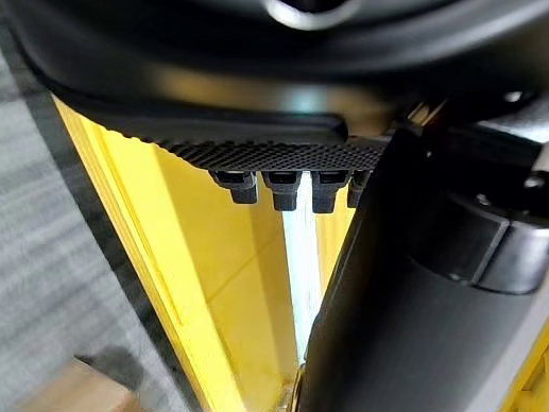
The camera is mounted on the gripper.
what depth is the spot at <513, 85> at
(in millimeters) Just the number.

44

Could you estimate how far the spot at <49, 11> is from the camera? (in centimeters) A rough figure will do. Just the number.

5

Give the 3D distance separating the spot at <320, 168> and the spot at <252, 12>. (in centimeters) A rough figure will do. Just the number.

5

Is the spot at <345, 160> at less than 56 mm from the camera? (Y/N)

N

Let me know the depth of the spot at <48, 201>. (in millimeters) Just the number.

737

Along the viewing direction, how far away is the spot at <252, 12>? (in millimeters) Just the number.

43

